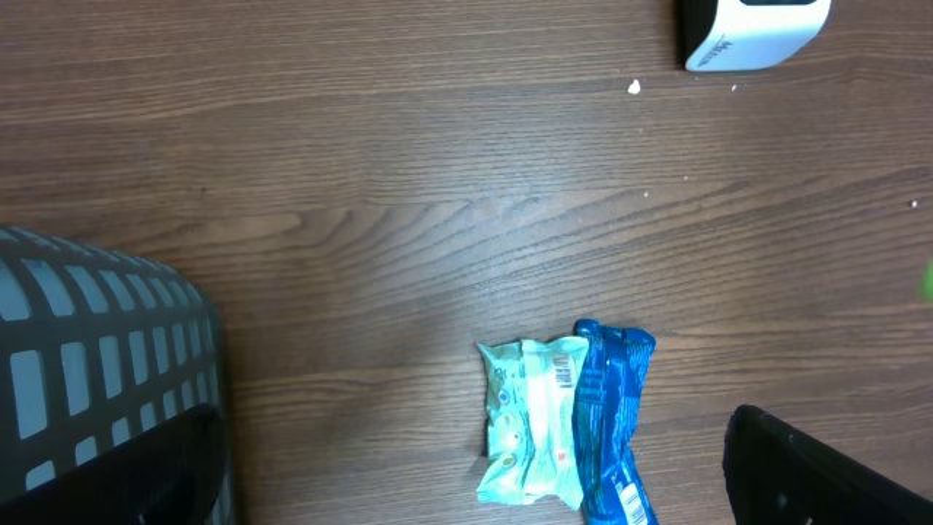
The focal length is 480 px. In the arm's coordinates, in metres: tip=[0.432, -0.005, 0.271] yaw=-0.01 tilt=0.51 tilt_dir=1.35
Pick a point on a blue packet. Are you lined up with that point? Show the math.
Blue packet: pixel (607, 428)
Spot straight below the gripper: (425, 320)
Gap right in the image ≈ 0.134 m
Gap up in the image ≈ -0.078 m
Image right, in the arm's axes = (cos(yaw), sin(yaw)) = (cos(-0.01), sin(-0.01)) = (1.000, -0.010)
Image up, in the arm's axes = (-sin(yaw), cos(yaw)) = (0.010, 1.000)
Move = gap right × image right + gap up × image up = 0.134 × (1.000, -0.010) + (-0.078) × (0.010, 1.000) = (0.133, -0.079) m
Target = tip + move = (0.432, -0.005) + (0.133, -0.079) = (0.565, -0.084) m
Distance to move = √(0.133² + (-0.079)²) = 0.155 m
Lined up (within 0.02 m)? 0.155 ≥ 0.02, so no
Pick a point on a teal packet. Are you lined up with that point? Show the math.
Teal packet: pixel (532, 369)
Spot straight below the gripper: (425, 320)
Gap right in the image ≈ 0.078 m
Gap up in the image ≈ -0.034 m
Image right, in the arm's axes = (cos(yaw), sin(yaw)) = (cos(-0.01), sin(-0.01)) = (1.000, -0.010)
Image up, in the arm's axes = (-sin(yaw), cos(yaw)) = (0.010, 1.000)
Move = gap right × image right + gap up × image up = 0.078 × (1.000, -0.010) + (-0.034) × (0.010, 1.000) = (0.078, -0.035) m
Target = tip + move = (0.432, -0.005) + (0.078, -0.035) = (0.510, -0.040) m
Distance to move = √(0.078² + (-0.035)²) = 0.085 m
Lined up (within 0.02 m)? 0.085 ≥ 0.02, so no
